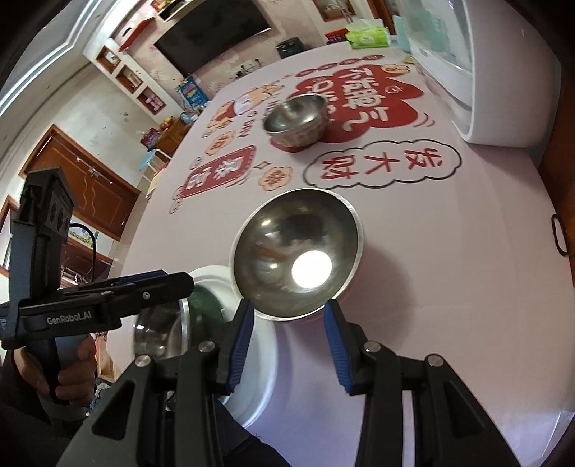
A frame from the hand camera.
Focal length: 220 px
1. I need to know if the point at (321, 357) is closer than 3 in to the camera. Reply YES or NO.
NO.
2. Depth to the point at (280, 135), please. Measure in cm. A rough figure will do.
About 29 cm.
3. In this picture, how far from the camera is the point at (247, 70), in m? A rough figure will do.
About 1.64 m.
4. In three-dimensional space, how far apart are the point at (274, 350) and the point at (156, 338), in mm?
About 157 mm.
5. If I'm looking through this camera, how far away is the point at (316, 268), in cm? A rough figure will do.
About 20 cm.
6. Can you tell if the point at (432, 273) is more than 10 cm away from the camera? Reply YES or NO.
YES.
